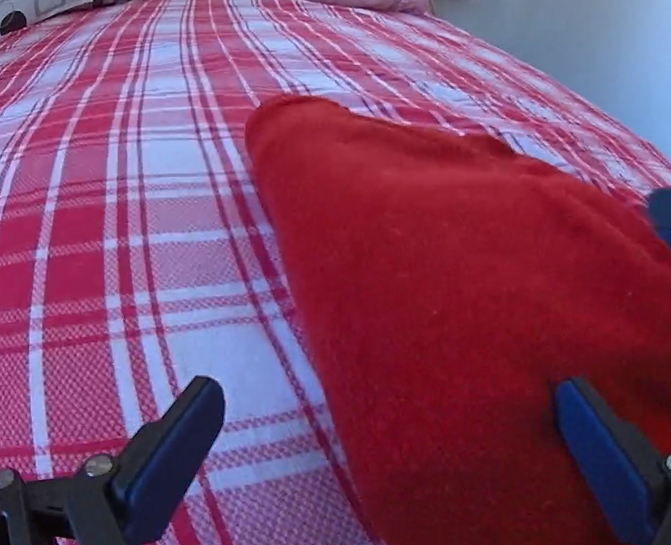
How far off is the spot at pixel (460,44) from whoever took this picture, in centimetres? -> about 77.7 cm
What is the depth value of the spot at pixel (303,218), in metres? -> about 0.165 m
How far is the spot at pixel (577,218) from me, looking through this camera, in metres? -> about 0.148 m
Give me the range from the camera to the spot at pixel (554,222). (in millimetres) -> about 150 mm
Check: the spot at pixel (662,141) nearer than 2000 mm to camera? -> yes
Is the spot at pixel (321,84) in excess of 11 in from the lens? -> yes
